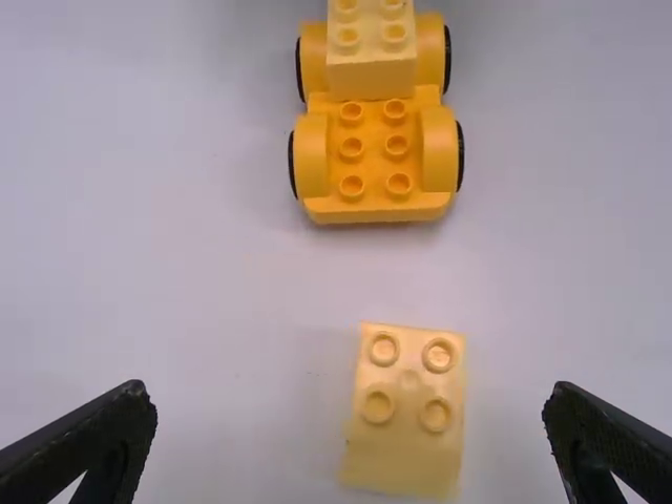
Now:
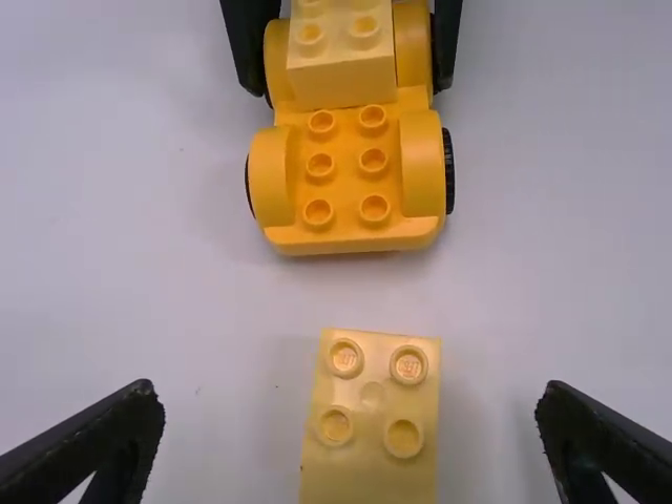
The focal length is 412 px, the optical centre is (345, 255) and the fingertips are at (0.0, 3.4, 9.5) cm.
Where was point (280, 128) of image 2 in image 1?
[318, 115]
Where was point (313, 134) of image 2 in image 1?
[344, 121]
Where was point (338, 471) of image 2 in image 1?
[380, 444]
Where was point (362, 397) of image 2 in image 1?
[399, 382]
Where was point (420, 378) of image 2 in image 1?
[449, 366]
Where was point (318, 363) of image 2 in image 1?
[360, 353]
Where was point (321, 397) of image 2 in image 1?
[365, 381]
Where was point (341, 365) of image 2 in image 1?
[381, 355]
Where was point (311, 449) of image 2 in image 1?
[356, 426]
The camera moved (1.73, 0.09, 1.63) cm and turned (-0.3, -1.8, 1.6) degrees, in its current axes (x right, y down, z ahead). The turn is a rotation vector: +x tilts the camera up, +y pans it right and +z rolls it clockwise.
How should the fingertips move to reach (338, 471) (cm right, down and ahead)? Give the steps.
Match in image 1: (380, 444)
Lens distortion: small
With the camera's turn undone = (380, 444) rotated by (0.3, 1.8, -1.6) degrees = (398, 441)
Parallax in x = 398 - 338 = 60 px
Pixels from centre = 398 - 345 = 53 px
Depth = (focal length * move right - pixels from centre * move ahead) / parallax = (412 * 1.73 - 53 * 1.63) / 60 = (712.76 - 86.39) / 60 = 626.37 / 60 = 10.4 cm
Right of the camera = (x - centre x) * depth / focal length = (338 - 345) * 10.4 / 412 = -0.2 cm
Down from the camera = (y - centre y) * depth / focal length = (471 - 255) * 10.4 / 412 = 5.5 cm
Offset = (right, down, depth) - fingertips = (-0.2, 5.5, 10.4) - (0.0, 3.4, 9.5) = (-0.2, 2.1, 0.9) cm
Between the fingers? no
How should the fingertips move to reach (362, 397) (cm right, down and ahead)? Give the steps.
Match in image 1: (399, 382)
Lens distortion: small
With the camera's turn undone = (399, 382) rotated by (0.3, 1.8, -1.6) degrees = (416, 378)
Parallax in x = 416 - 362 = 54 px
Pixels from centre = 416 - 345 = 71 px
Depth = (focal length * move right - pixels from centre * move ahead) / parallax = (412 * 1.73 - 71 * 1.63) / 54 = (712.76 - 115.73) / 54 = 597.03 / 54 = 11.1 cm
Right of the camera = (x - centre x) * depth / focal length = (362 - 345) * 11.1 / 412 = 0.5 cm
Down from the camera = (y - centre y) * depth / focal length = (397 - 255) * 11.1 / 412 = 3.8 cm
Offset = (right, down, depth) - fingertips = (0.5, 3.8, 11.1) - (0.0, 3.4, 9.5) = (0.5, 0.4, 1.6) cm
Between the fingers? maybe
